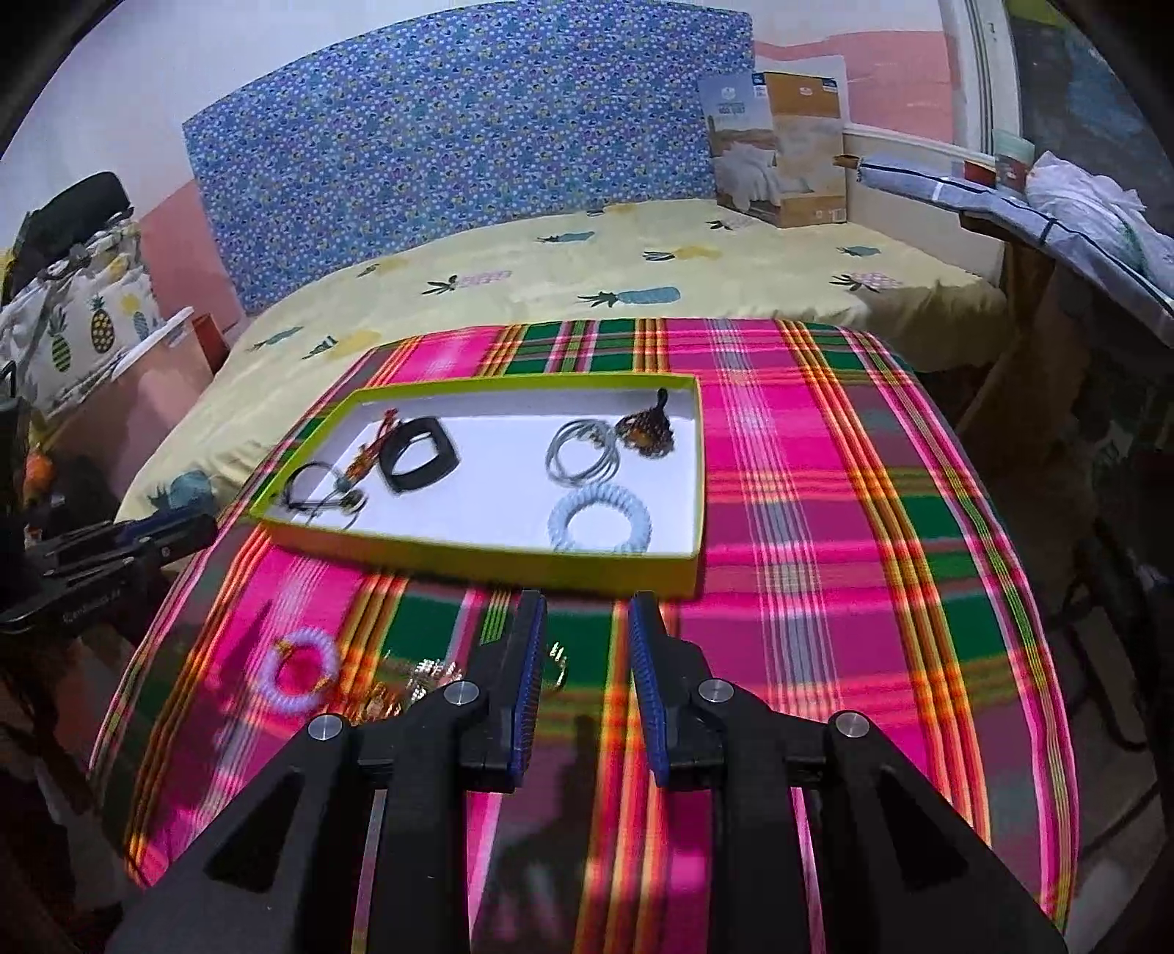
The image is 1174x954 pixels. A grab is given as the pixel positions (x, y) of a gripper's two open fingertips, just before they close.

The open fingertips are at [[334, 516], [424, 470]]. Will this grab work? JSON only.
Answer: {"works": false, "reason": "blocked"}

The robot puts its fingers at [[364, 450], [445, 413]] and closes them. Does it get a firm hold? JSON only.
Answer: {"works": false, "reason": "slips"}

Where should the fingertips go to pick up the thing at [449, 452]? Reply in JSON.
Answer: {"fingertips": [[368, 481], [463, 436]]}

